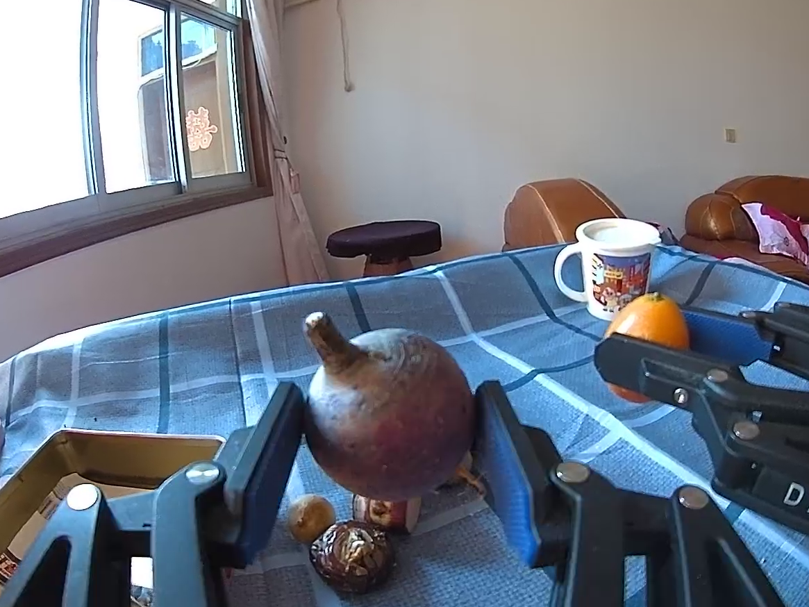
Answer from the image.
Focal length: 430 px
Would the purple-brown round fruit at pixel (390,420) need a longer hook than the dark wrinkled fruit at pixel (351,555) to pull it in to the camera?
no
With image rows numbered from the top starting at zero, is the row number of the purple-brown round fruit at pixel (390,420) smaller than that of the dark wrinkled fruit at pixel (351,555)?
yes
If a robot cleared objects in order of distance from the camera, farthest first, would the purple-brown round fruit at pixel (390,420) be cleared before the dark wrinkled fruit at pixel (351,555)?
no
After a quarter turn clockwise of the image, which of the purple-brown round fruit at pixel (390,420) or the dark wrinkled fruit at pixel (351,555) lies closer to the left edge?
the dark wrinkled fruit
